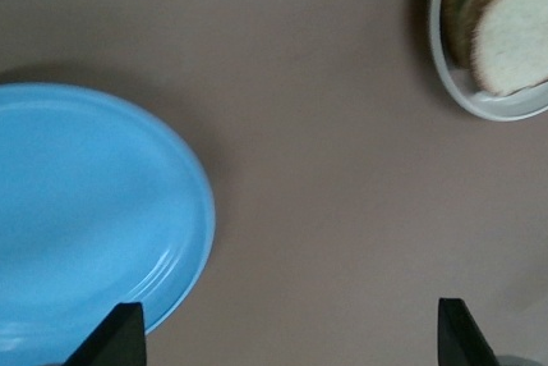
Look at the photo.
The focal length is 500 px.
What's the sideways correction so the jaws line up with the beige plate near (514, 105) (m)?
right by 0.170
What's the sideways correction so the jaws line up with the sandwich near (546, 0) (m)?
right by 0.161
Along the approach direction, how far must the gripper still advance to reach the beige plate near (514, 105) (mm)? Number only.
263
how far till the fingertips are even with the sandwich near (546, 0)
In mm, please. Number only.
186
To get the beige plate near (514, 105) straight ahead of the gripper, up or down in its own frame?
up
